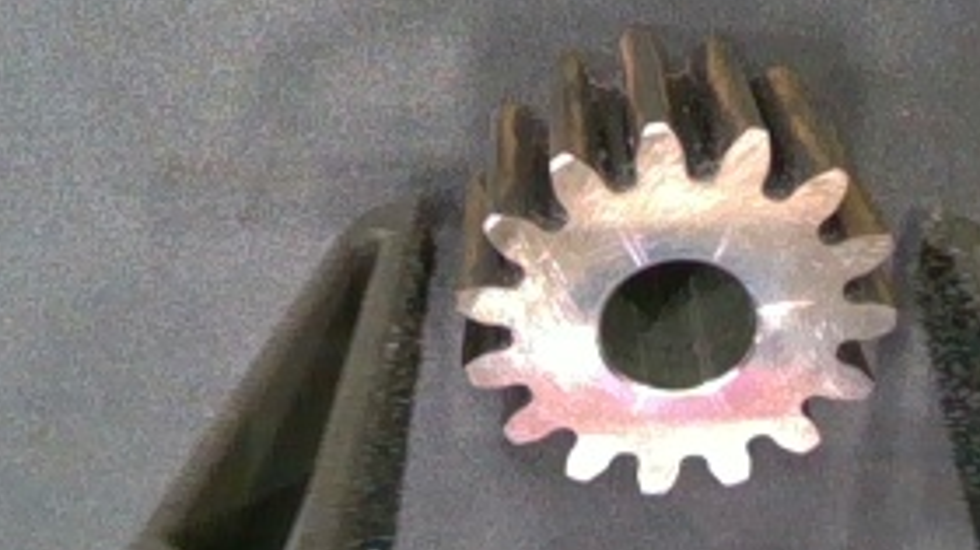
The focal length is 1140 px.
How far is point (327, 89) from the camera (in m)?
0.118
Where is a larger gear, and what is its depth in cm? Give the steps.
Position in the image: (761, 250)
Edge pixels: (467, 262), (887, 262)
Size in pixels = 887 − 467 = 420 px
True size ≈ 3.8 cm
Depth = focal length × true size ÷ size in pixels = 1140 × 3.8 ÷ 420 = 10.3 cm
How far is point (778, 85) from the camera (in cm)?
11.4
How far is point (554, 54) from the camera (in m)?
0.117
